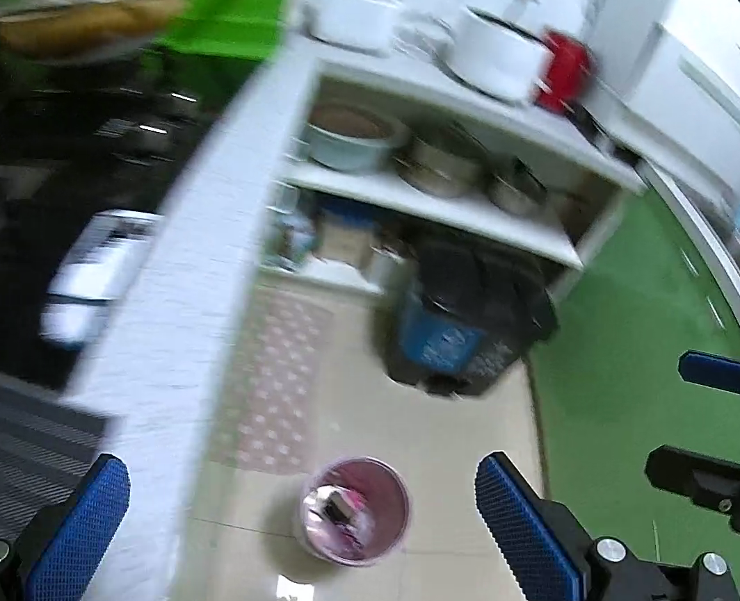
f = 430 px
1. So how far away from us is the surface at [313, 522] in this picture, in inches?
33.1
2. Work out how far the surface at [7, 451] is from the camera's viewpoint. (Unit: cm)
18.3
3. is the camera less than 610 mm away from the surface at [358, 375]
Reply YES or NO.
NO
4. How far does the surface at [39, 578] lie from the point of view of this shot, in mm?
47
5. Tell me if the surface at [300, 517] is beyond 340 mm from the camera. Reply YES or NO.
YES
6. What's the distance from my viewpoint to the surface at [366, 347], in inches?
53.0
